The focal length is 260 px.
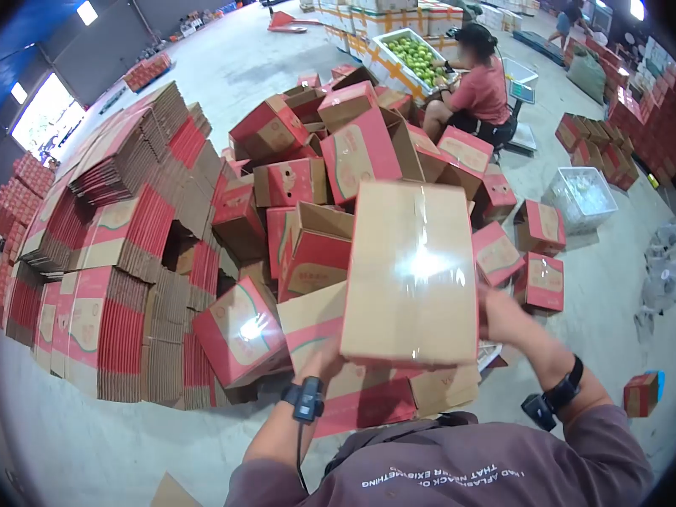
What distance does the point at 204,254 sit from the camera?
95.7 cm

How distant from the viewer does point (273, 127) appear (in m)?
1.054

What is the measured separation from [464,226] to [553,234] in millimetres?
1339

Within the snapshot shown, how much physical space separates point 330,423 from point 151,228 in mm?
751

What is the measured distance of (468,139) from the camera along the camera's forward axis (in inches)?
45.34

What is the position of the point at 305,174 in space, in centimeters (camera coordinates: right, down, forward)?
(-11.5, -27.8, 88.2)

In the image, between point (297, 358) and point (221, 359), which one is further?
point (221, 359)

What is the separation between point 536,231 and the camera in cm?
115.5

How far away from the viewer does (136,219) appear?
0.592m

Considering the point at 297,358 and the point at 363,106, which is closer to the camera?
the point at 297,358

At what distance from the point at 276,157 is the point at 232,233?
1.418ft

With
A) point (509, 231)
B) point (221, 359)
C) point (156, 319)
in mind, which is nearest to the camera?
point (156, 319)

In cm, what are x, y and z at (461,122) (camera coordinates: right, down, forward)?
(79.0, -83.6, 136.7)

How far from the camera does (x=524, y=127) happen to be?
1.700 meters

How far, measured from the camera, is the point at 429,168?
1024mm

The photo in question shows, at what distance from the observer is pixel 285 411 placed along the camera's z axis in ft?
1.118

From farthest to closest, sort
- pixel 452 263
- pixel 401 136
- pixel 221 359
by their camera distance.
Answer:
pixel 401 136 > pixel 221 359 > pixel 452 263

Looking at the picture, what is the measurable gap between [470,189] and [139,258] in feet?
4.565

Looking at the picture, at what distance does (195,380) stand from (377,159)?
0.988 metres

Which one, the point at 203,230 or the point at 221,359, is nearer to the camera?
the point at 221,359

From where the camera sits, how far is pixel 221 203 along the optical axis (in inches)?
41.69

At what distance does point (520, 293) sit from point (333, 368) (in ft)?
3.849

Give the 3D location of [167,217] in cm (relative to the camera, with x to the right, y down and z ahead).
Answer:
(-56.8, -12.3, 72.9)
